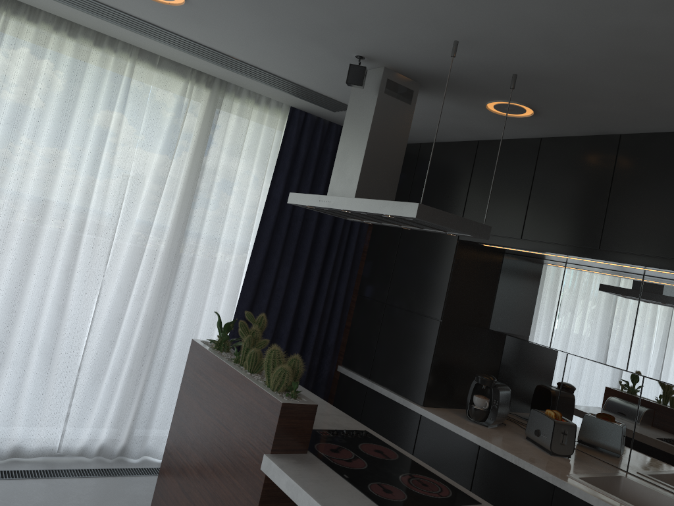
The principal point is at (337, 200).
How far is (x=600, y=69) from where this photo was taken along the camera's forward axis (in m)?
2.35

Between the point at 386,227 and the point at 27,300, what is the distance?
8.11ft

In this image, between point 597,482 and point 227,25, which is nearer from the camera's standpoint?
point 227,25

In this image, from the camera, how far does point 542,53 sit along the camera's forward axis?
7.60 ft

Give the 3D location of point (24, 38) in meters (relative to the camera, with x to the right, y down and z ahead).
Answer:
(-1.79, -0.93, 3.33)

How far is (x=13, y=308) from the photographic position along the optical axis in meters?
3.31

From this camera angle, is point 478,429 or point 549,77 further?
point 478,429

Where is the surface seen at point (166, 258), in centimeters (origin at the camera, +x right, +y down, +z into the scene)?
(-113, 38, 384)

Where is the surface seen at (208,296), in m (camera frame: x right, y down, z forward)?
(-0.89, 0.66, 4.04)

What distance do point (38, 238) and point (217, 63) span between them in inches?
57.7

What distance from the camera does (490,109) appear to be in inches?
125

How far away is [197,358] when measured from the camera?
3.07m

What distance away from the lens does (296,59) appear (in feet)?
10.2

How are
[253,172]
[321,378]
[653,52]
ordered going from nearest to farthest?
[653,52] → [253,172] → [321,378]

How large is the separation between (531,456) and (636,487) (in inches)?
22.3

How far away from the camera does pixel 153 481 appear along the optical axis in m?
3.54

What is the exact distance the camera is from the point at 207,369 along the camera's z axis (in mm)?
2949

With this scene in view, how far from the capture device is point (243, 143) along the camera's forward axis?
4.05 metres

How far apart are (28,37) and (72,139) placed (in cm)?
61

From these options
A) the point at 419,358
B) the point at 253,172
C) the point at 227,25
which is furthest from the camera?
the point at 253,172

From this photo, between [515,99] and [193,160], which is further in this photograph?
[193,160]

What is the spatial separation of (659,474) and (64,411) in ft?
11.3

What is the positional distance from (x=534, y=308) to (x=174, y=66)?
2837mm
